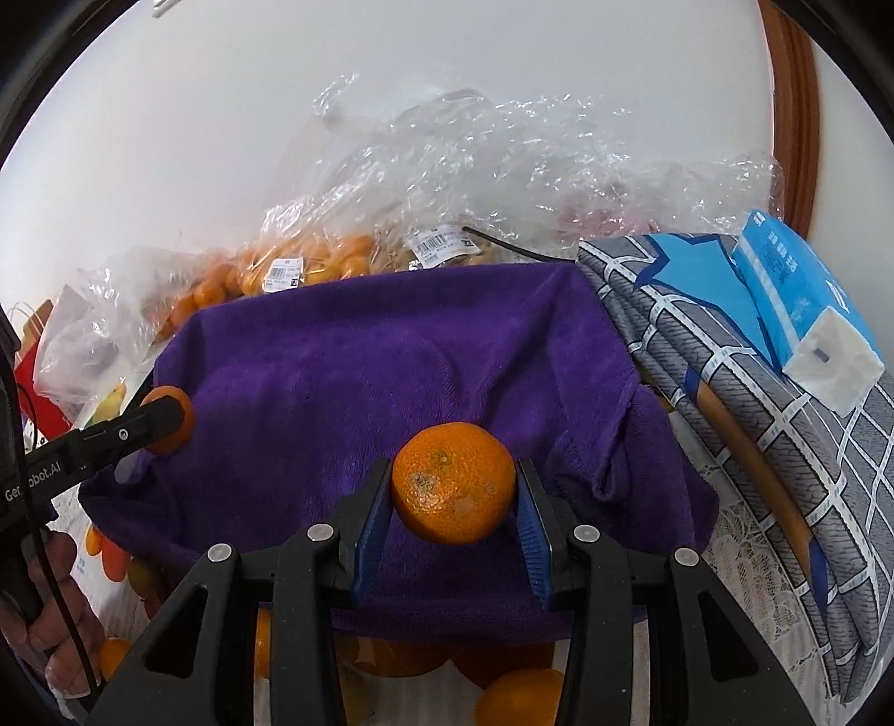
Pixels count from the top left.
Would a person carrying the large orange at (454, 474) over to the purple towel at (308, 384) have to move it toward the right or the left side of the photo?
Left
Please say whether the large orange at (454, 474) is too wide for gripper fingers that open to 6 cm. Return a boolean.
False
Relative to where the large orange at (454, 474) is, is the purple towel at (308, 384) farther from the lens or closer to it?
Farther
